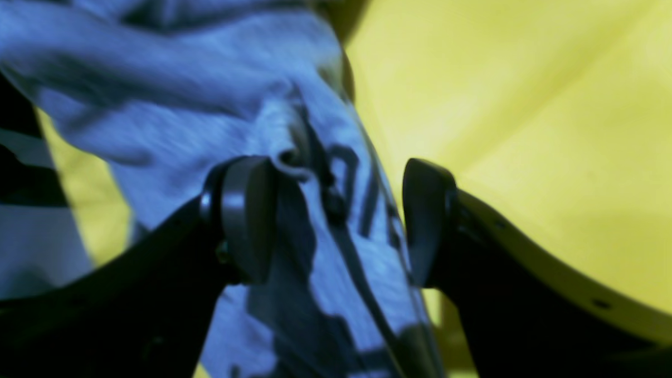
What distance separates pixel (630, 47) from the camera? Roughly is fine. -> 5 inches
Roughly how far is pixel (515, 102) from pixel (165, 115) in the actual scene? Roughly is fine. -> 6 inches
Depth of pixel (515, 102) from the viewer? Roughly is fine. -> 5 inches
I want to know how far pixel (602, 105) is from the camera. Roughly is fine. -> 5 inches
